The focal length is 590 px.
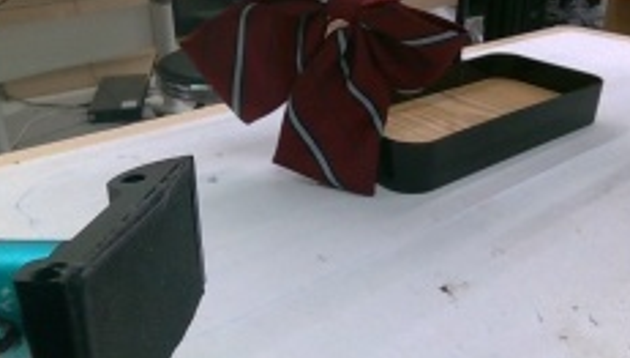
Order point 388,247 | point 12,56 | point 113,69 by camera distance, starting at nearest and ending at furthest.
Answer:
point 388,247
point 12,56
point 113,69

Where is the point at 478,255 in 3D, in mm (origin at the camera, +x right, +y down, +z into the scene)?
(76, 35, 269)

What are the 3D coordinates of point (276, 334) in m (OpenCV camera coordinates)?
(-0.014, 0.058, 0.226)

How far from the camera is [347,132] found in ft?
1.043

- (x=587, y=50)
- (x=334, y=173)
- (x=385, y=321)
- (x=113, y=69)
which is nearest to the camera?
(x=385, y=321)

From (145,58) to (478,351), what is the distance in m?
2.447

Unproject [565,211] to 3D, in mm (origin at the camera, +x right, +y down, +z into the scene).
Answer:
(132, 17, 301)

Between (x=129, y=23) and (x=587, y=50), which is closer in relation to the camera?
(x=587, y=50)

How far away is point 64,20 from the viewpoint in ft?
5.804

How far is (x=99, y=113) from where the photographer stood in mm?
2180

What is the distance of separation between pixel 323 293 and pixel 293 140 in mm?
107

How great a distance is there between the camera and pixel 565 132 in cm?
38.7

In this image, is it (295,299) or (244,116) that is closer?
(295,299)

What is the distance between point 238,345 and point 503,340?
9.9 centimetres

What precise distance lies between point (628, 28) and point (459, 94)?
6.575ft

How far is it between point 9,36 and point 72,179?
152.8cm

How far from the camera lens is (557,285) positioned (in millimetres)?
246

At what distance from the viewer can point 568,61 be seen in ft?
1.824

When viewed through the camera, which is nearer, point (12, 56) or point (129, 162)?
point (129, 162)

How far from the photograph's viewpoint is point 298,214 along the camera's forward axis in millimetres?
306

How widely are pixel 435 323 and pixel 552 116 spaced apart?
202 mm

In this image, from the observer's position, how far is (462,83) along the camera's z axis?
0.453 m

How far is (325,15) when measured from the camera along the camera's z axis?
308 mm
